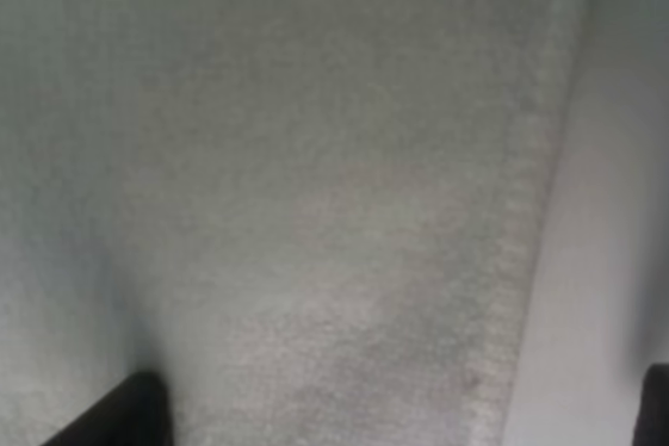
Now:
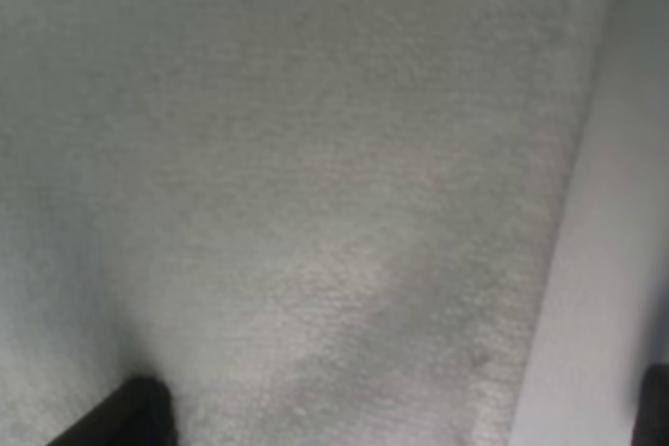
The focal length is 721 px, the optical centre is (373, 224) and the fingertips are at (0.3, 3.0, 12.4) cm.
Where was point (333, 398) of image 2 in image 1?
[333, 428]
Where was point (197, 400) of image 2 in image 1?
[205, 428]
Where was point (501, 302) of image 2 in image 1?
[488, 330]
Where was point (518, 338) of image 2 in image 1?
[504, 361]
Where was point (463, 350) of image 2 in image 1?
[456, 375]
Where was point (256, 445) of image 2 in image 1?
out of view
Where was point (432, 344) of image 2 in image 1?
[427, 372]
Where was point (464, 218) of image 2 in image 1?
[451, 259]
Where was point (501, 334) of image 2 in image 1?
[489, 359]
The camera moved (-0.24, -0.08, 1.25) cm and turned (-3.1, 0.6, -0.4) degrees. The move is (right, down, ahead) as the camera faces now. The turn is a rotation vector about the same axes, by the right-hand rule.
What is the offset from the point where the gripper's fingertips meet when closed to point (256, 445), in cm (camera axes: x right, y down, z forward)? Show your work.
Same point in image 1: out of view, so can't triangulate
Depth by eye ≈ 11.9 cm
Right of the camera = (x − centre x) × depth ÷ focal length = (256 − 373) × 11.9 ÷ 721 = -1.9 cm
Down from the camera = (y − centre y) × depth ÷ focal length = (445 − 224) × 11.9 ÷ 721 = 3.6 cm
Offset = (right, down, depth) − fingertips = (-1.9, 3.6, 11.9) − (0.3, 3.0, 12.4) = (-2.2, 0.6, -0.5) cm
Between the fingers? maybe
